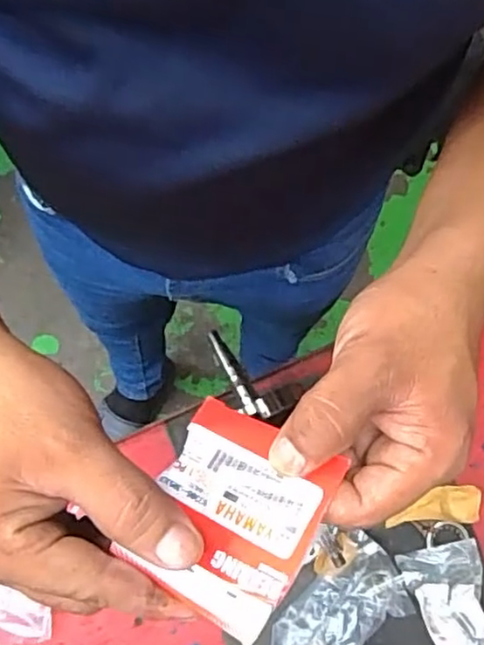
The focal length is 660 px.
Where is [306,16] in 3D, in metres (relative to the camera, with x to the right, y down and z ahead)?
(0.024, -0.107, 0.256)

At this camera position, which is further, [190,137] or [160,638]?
[160,638]

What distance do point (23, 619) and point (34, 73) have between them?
498 mm

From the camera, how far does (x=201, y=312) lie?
4.599ft

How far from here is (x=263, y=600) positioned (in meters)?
0.246

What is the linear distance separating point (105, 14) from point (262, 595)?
0.236 m

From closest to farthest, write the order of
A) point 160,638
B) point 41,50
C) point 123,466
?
1. point 123,466
2. point 41,50
3. point 160,638

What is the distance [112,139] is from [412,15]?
0.154 metres

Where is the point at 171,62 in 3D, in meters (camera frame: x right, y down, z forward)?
(-0.028, -0.107, 0.303)

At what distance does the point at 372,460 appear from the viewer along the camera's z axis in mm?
274

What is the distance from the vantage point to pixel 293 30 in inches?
10.39

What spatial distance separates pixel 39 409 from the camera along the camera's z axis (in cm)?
25.1

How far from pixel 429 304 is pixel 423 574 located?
433 millimetres

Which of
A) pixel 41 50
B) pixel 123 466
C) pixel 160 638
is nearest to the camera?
pixel 123 466

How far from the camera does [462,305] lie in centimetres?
27.7

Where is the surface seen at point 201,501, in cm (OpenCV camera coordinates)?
(-1.6, 7.6, 26.8)

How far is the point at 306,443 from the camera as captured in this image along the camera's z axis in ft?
0.841

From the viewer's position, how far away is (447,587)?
592 millimetres

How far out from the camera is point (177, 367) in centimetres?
136.1

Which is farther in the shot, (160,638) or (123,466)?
(160,638)

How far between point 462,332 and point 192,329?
1.130 metres

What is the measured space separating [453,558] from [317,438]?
42.4cm
